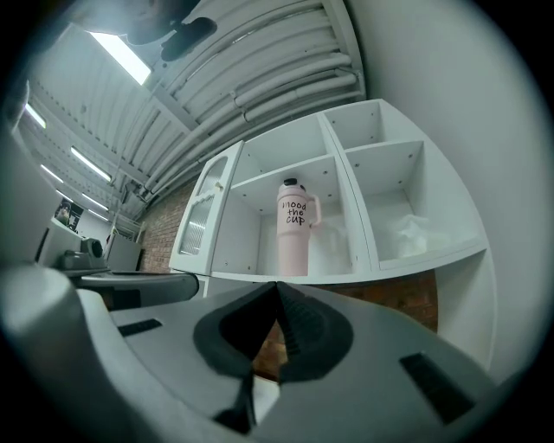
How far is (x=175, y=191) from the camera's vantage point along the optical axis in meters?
1.964

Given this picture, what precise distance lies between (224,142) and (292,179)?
1.353 meters

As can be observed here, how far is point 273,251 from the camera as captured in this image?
563 mm

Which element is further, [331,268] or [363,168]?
[331,268]

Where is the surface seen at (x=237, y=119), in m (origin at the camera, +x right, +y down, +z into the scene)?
(-0.382, -0.953, 1.048)

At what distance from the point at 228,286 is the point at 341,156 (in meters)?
0.520

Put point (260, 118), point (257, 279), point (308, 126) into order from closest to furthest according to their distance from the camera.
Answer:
point (257, 279) < point (308, 126) < point (260, 118)

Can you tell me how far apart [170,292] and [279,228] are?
277 millimetres

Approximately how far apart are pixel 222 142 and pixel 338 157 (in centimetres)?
145.7

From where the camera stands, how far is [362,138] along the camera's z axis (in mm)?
543

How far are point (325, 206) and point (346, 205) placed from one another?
0.229 metres

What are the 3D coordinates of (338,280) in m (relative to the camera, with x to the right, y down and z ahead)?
(0.107, 0.108, 0.209)

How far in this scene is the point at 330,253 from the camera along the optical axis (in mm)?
450

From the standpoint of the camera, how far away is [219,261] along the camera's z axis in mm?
382

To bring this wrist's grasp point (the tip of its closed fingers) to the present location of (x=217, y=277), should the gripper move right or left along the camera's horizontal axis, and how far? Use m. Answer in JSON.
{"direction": "left", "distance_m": 0.161}

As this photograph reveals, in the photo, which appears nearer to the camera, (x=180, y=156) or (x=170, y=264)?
(x=170, y=264)

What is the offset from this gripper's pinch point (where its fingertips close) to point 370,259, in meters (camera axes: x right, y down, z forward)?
(0.172, 0.017, 0.092)

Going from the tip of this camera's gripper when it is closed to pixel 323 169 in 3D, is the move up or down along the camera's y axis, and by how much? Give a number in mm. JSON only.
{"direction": "up", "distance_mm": 209}

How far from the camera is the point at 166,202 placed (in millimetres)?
1934

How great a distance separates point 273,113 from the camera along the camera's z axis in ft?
3.373

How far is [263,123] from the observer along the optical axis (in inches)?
43.22

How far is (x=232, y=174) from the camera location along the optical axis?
0.512 meters

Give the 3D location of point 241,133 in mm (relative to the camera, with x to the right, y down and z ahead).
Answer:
(-372, -896, 1200)

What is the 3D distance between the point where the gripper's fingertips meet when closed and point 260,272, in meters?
0.480

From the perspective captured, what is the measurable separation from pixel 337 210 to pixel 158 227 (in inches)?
92.23

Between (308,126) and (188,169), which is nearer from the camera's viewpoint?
(308,126)

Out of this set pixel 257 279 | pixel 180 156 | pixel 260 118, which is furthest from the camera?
pixel 180 156
